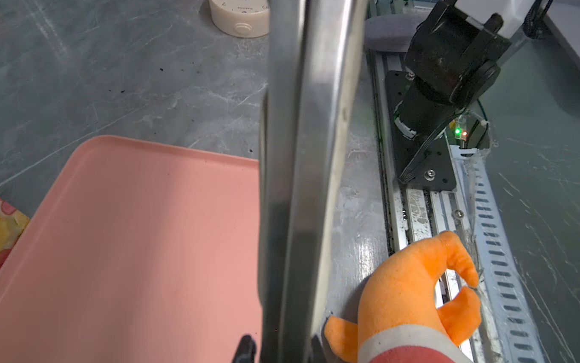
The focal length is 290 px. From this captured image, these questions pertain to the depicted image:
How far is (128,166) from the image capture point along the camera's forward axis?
1.117 ft

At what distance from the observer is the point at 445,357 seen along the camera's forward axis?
196 millimetres

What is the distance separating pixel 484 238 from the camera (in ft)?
1.11

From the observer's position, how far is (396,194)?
0.36 metres

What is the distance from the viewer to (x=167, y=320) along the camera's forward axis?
263mm

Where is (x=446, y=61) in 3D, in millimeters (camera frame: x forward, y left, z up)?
(298, -159, 114)

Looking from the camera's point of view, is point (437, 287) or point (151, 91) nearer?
point (437, 287)

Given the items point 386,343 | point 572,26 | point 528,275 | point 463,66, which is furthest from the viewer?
point 572,26

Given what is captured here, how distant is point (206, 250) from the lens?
300mm

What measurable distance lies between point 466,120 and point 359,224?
0.21 m

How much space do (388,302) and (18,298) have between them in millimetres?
338

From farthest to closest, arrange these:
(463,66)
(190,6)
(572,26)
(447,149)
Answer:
(572,26), (190,6), (447,149), (463,66)

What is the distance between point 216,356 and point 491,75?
36.4 centimetres

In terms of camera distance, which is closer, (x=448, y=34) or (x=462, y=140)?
(x=448, y=34)

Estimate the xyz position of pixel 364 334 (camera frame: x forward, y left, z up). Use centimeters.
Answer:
(23.5, -6.1, -11.8)

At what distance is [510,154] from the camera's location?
1.333 feet

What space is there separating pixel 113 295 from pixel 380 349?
0.804ft

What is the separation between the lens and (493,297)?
30.3 cm

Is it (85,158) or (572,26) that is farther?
(572,26)

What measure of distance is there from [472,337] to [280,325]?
30.3cm

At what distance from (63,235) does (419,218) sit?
1.299 ft

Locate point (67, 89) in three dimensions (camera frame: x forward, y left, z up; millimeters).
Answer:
(399, 316, 122)

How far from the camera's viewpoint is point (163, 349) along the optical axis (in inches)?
9.88
